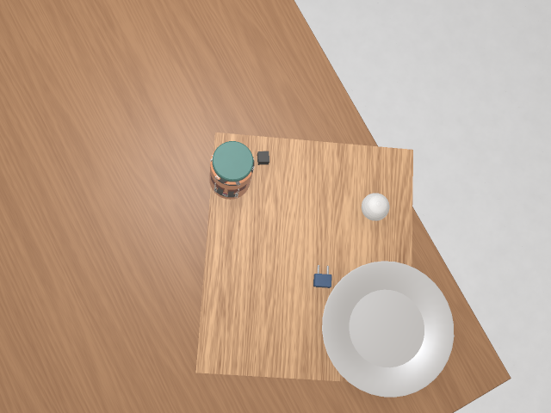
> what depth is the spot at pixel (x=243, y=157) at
Approximately 1.36 m.
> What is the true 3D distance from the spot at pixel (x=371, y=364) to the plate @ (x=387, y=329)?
Around 0.08 m, point to point.
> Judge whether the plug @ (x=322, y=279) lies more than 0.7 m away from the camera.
Yep.
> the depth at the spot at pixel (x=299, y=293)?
1.46 m or so.
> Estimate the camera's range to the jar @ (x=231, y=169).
Maybe 1.35 m.
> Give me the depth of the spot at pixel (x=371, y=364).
It's about 1.44 m away.
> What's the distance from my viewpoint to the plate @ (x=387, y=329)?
1.46 m, roughly.
